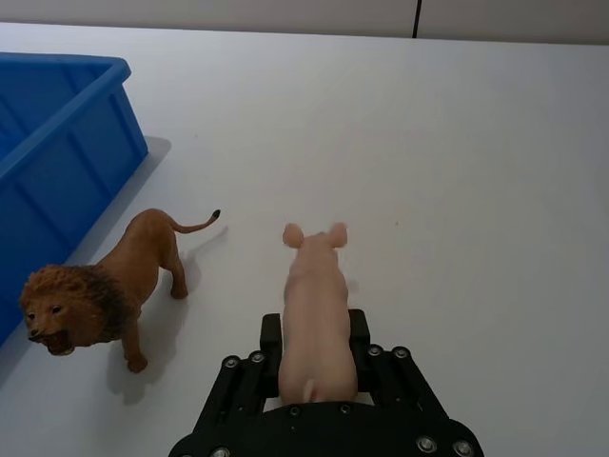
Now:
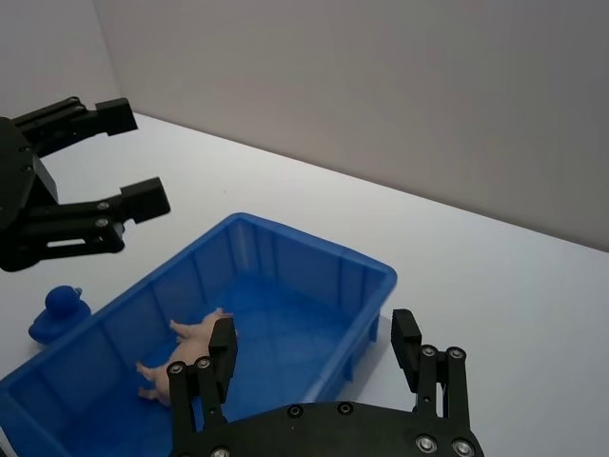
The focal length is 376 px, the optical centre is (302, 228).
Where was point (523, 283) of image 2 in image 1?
[306, 76]
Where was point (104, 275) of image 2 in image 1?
out of view
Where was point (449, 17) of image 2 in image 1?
out of view
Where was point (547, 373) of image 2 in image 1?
[321, 139]
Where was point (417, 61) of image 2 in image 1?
out of view
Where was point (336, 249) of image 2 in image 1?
[58, 60]
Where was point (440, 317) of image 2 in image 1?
[219, 123]
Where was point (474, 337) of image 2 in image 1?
[253, 130]
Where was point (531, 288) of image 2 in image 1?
[313, 79]
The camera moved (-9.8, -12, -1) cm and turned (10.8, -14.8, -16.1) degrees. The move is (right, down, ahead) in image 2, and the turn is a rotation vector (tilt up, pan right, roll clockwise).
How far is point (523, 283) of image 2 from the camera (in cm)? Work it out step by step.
Same point in image 1: (306, 76)
Lens distortion: small
With the camera's turn undone = (306, 76) rotated by (-10.8, 14.8, 16.1) degrees = (434, 168)
Parallax in y = 168 - 283 = -115 px
Pixels from centre = 168 - 228 = -60 px
Depth = (focal length · move down - pixels from centre · move ahead) / parallax = (376 · (-12) - (-60) · (-1)) / (-115) = (-4512 - 60) / (-115) = -4572 / (-115) = 39.8 cm
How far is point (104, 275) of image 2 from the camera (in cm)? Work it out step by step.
Same point in image 1: out of view, so can't triangulate
Estimated depth ≈ 42.6 cm
